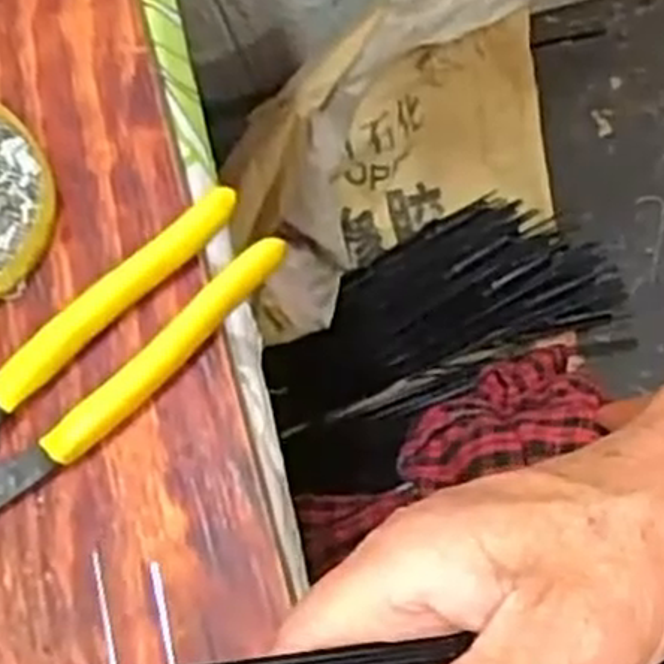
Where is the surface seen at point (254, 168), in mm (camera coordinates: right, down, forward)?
(-64, -142, 1023)

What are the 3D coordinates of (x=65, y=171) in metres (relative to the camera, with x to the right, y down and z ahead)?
(-0.095, -0.056, 0.430)

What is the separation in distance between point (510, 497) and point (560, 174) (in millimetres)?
1012

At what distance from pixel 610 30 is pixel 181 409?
3.375ft

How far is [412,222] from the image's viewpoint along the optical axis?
4.069ft

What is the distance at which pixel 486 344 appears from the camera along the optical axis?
115.3 cm

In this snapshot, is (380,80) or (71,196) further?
(380,80)

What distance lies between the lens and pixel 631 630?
22.3 centimetres

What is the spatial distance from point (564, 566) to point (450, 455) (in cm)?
35.3

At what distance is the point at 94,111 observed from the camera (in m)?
0.44

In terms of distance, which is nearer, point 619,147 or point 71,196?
point 71,196

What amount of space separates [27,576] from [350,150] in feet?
2.81

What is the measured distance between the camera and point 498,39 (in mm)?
1206

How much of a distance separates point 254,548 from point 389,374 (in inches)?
30.63

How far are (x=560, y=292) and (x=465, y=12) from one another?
0.30m

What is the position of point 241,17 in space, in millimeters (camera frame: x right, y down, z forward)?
(-87, -323, 1223)

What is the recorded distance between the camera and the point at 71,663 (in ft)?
1.21

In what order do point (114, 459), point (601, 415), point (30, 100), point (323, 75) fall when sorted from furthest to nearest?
point (323, 75) → point (601, 415) → point (30, 100) → point (114, 459)

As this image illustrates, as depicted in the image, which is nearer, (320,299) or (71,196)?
(71,196)

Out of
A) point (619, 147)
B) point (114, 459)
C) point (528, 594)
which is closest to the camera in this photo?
point (528, 594)

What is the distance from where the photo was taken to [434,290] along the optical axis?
1.16 m

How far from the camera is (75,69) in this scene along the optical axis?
0.45 m

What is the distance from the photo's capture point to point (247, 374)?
0.42m
